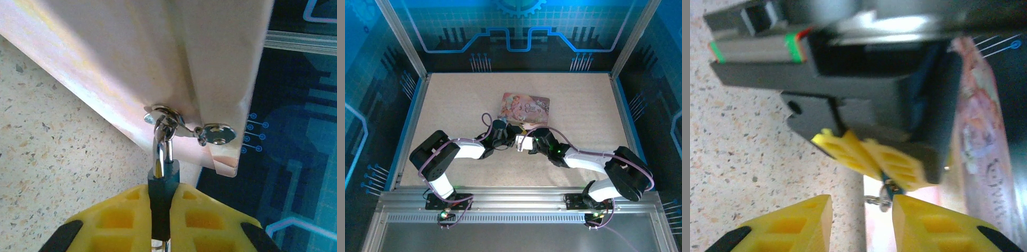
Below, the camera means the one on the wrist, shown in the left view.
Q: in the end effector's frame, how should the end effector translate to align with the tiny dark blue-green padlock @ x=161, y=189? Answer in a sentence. Depth aside, aligning with the tiny dark blue-green padlock @ x=161, y=189 needs a move of 0.0 cm right and 1.6 cm up.
